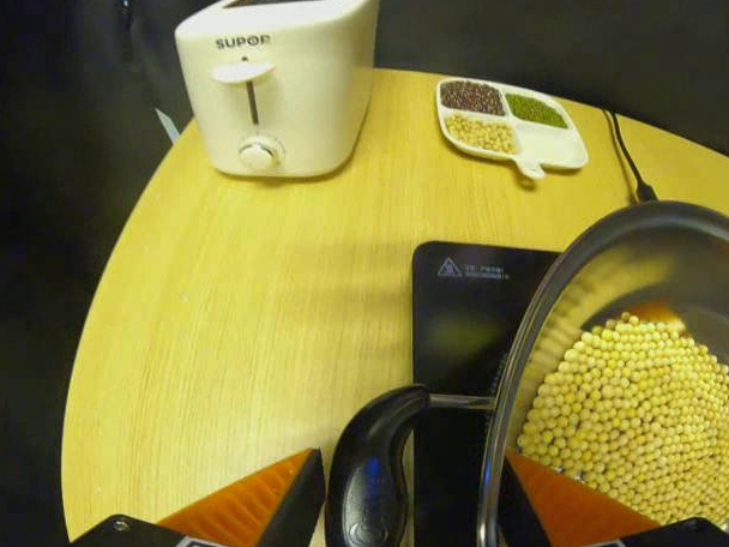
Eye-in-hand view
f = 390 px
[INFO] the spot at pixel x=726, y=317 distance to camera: 16 centimetres
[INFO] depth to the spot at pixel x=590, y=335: 17 centimetres
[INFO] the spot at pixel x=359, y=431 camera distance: 12 centimetres
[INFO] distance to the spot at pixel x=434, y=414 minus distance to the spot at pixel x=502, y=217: -13 centimetres
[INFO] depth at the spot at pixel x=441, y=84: 38 centimetres
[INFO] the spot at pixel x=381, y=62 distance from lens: 41 centimetres
